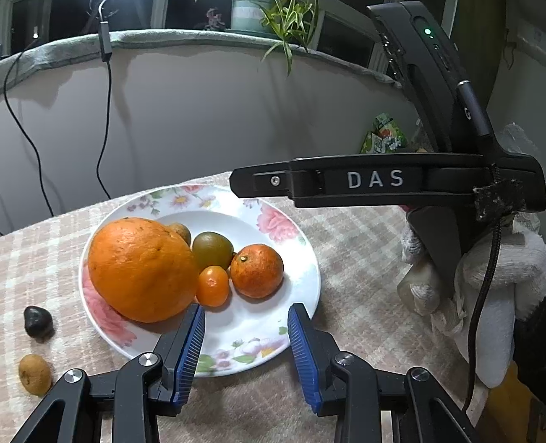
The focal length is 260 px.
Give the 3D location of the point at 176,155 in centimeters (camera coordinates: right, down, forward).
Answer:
(-18.3, -13.1, 46.4)

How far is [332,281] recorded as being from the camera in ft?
0.758

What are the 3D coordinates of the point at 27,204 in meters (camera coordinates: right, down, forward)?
(-0.431, -0.045, 0.303)

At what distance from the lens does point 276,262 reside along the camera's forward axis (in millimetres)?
181

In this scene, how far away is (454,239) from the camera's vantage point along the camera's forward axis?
0.109 metres

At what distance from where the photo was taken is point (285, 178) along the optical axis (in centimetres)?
13.0

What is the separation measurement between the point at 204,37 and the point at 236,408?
486 millimetres

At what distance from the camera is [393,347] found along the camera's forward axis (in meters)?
0.182

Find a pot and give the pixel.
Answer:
(252, 10)

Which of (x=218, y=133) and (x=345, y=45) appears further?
(x=345, y=45)

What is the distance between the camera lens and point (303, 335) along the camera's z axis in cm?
9.3

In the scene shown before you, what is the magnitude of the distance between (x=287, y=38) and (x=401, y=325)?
42.2 cm

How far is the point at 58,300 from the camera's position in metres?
0.146

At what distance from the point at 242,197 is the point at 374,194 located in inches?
3.17

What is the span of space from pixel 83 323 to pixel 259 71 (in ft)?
1.637

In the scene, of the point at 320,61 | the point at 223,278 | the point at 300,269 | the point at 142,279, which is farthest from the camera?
the point at 320,61

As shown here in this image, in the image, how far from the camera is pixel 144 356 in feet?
0.231

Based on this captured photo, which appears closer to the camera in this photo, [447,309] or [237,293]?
[447,309]

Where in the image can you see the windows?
(71, 12)
